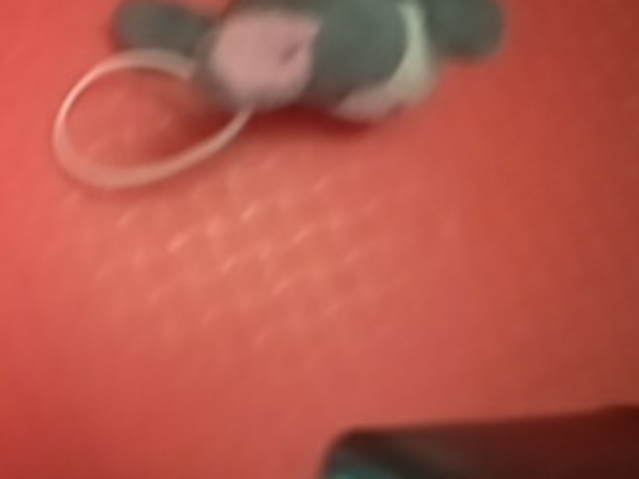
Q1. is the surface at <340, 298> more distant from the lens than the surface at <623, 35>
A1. No

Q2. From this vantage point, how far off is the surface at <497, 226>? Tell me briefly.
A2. That's 183 millimetres.

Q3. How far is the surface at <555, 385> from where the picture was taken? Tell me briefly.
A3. Roughly 182 millimetres from the viewpoint.

